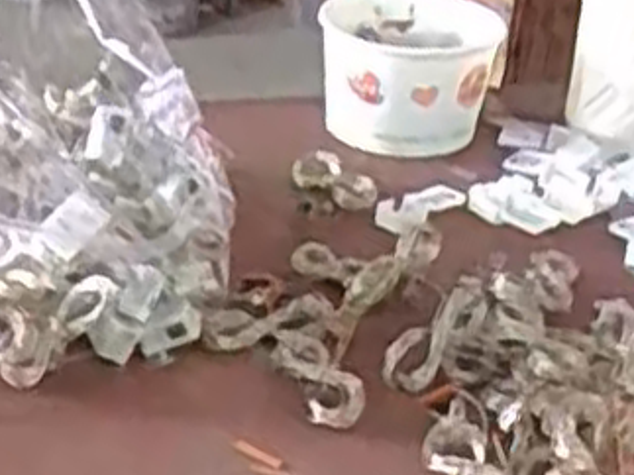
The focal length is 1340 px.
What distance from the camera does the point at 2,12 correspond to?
711mm

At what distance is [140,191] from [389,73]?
24.0cm

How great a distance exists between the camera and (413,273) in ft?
2.118

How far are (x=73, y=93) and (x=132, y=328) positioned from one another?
16.9 cm

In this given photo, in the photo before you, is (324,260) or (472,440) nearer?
(472,440)

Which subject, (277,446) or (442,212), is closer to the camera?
(277,446)

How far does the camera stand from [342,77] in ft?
2.650

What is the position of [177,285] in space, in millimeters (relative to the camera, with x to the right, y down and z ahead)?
(-62, 21, 595)

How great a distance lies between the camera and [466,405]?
21.78 inches

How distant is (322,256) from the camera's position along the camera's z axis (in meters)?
0.668

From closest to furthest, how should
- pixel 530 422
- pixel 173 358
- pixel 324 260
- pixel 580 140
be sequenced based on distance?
pixel 530 422
pixel 173 358
pixel 324 260
pixel 580 140

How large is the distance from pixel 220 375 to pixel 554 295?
18.5 centimetres

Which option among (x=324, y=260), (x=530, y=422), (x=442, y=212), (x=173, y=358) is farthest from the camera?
(x=442, y=212)

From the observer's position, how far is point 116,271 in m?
0.565

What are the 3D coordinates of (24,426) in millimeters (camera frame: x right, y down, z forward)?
(-119, 77, 546)

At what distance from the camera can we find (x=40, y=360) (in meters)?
0.557

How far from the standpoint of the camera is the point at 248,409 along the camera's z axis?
1.850 feet

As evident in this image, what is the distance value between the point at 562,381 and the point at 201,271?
0.165 meters

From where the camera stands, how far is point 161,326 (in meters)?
0.588

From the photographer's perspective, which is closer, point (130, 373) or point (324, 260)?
point (130, 373)

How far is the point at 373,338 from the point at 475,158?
213mm

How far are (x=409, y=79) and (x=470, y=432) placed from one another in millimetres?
305

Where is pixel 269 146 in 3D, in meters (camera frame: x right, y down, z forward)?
(-0.028, -0.054, 0.791)
